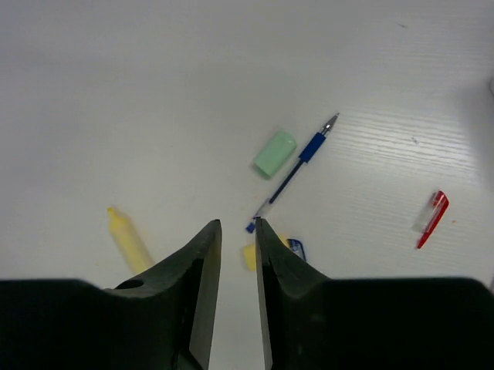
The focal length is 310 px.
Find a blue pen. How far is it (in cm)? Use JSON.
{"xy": [314, 144], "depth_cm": 28.0}
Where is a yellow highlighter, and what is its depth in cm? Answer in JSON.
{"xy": [131, 246], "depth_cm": 31.5}
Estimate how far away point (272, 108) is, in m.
0.297
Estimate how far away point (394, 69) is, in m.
0.272
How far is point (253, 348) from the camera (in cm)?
28.6
